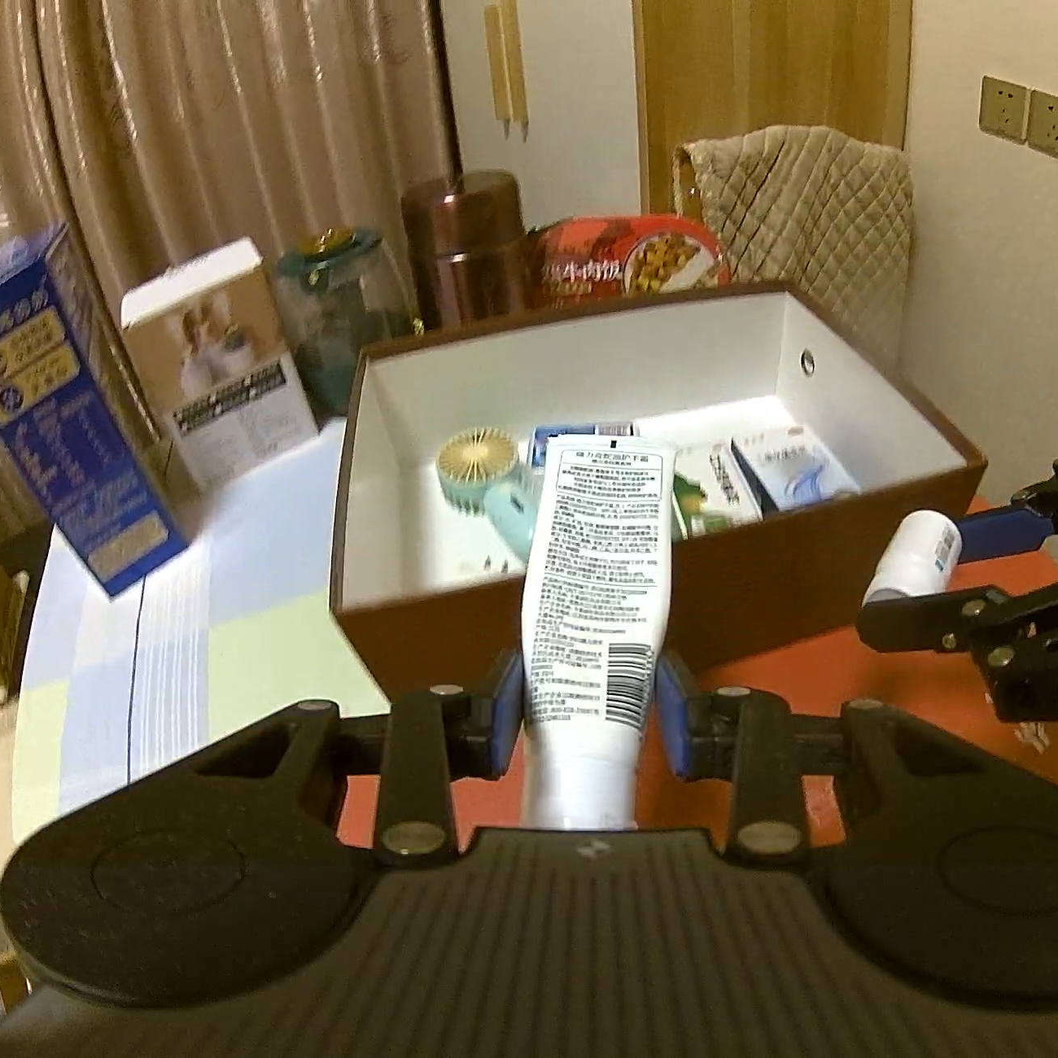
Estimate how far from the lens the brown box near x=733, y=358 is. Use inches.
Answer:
around 19.1 in
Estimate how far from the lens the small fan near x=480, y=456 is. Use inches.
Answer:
around 17.1 in
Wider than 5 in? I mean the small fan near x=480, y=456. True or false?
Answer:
false
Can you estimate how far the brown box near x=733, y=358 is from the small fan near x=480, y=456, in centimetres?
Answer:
around 22.3 cm
